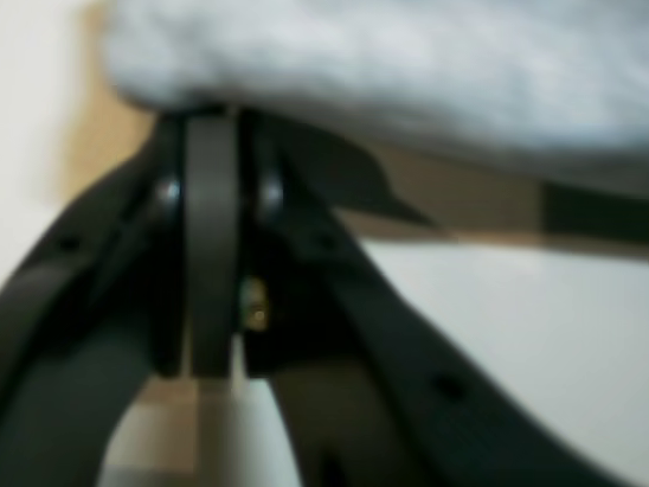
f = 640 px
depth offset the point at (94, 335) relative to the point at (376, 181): -5.9 centimeters
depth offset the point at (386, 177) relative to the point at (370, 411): 6.9 centimeters
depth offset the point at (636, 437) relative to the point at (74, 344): 6.8 centimeters
